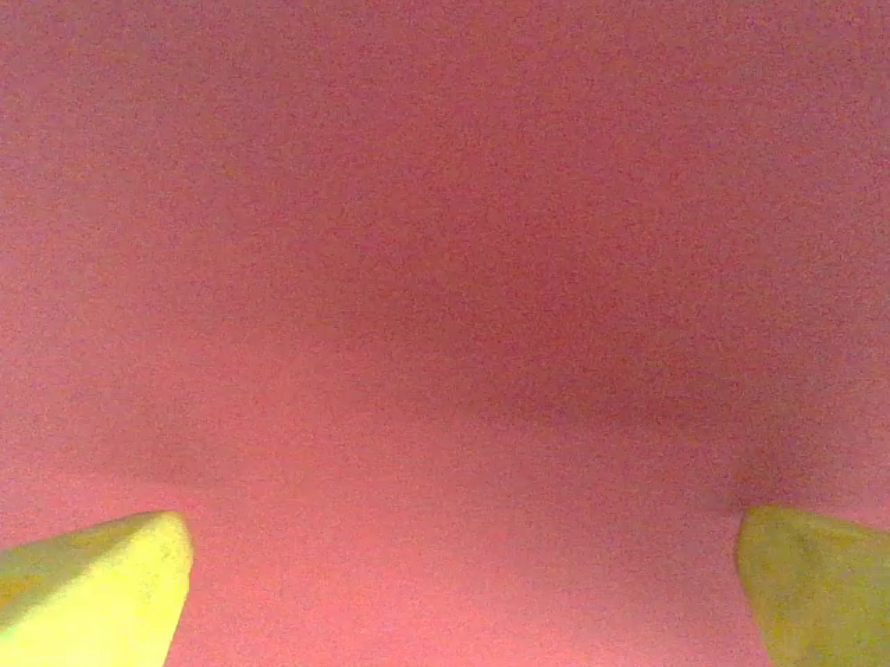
- Straight-line distance, gripper fingertips to the red sheet near [445, 278]? (Unit: inches)
- ~1.8 inches
